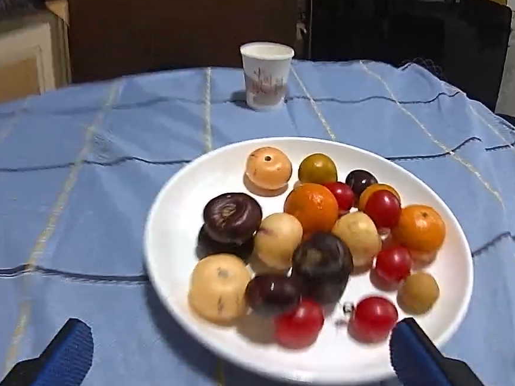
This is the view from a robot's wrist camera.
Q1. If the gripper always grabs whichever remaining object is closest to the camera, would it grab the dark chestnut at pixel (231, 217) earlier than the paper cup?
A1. Yes.

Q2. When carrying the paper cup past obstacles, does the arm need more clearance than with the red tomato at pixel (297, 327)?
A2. Yes.

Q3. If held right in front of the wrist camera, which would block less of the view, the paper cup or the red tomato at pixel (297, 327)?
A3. The red tomato.

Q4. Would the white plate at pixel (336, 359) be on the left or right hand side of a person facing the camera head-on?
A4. Left.

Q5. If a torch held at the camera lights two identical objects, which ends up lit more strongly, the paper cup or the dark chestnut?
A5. The dark chestnut.

